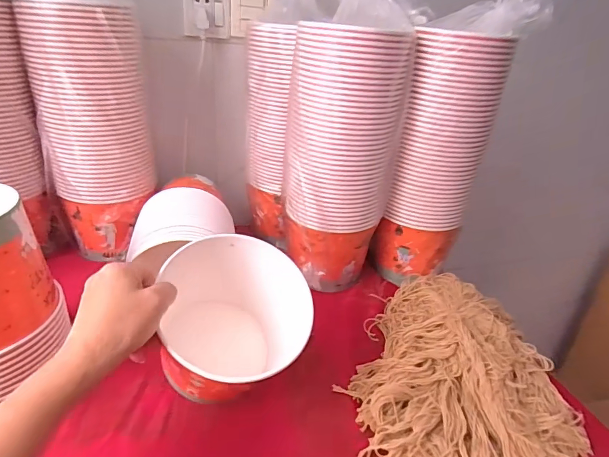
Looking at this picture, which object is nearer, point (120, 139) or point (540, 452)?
point (540, 452)

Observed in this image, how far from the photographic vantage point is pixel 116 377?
1.655 ft

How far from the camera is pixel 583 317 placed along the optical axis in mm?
1481

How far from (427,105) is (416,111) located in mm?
18

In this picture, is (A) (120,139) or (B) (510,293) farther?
(B) (510,293)

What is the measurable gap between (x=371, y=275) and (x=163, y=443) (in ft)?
1.495

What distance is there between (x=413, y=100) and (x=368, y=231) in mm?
221

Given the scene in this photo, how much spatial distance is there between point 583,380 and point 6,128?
5.920 feet

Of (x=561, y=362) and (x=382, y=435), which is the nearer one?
(x=382, y=435)

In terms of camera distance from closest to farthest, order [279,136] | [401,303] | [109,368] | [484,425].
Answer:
[109,368] → [484,425] → [401,303] → [279,136]

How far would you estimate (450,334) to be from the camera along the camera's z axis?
20.70 inches

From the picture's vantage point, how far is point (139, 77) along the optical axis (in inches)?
25.28

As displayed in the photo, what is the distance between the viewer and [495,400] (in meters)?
0.459

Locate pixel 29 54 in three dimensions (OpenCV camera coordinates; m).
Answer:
(-0.414, -0.262, 0.593)

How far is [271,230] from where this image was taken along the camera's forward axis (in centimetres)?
82.6

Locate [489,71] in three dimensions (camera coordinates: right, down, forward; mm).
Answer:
(265, -225, 564)

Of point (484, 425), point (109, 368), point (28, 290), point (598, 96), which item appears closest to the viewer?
point (109, 368)

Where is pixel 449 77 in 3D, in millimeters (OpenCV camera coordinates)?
(211, -220, 574)

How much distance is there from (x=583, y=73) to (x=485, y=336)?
1.522 meters

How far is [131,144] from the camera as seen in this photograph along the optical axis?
0.670 metres

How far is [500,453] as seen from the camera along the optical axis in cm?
43.6

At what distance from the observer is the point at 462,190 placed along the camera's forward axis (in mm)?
645

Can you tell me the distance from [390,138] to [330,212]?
0.476 ft
